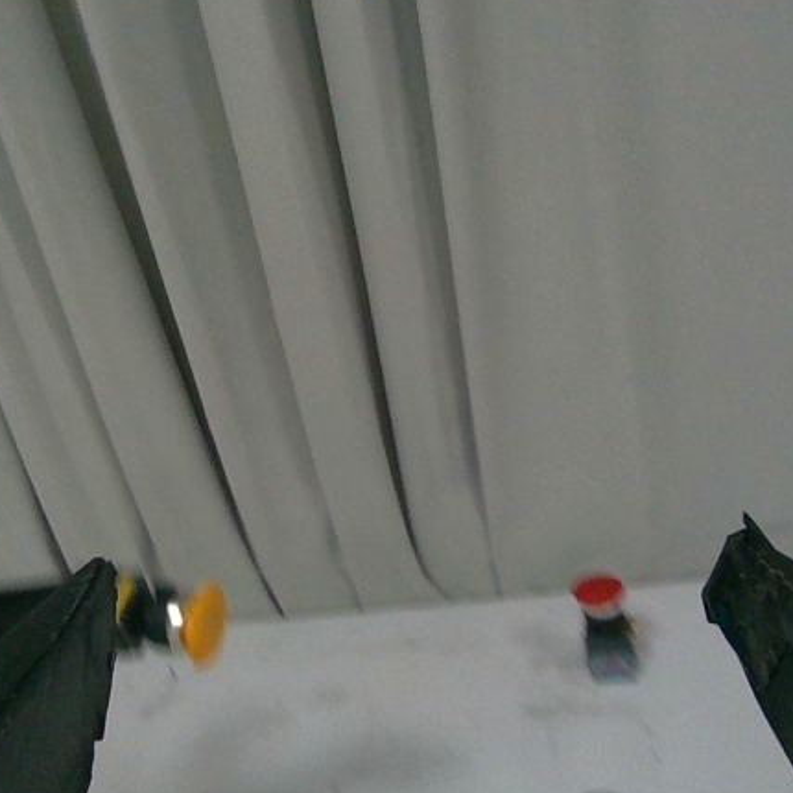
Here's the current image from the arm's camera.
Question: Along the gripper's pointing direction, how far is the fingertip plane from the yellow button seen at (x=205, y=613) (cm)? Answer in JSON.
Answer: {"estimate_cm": 14.9}

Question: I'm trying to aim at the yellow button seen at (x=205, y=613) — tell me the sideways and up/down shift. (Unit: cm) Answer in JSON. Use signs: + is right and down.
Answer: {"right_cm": -6.1, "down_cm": 16.7}

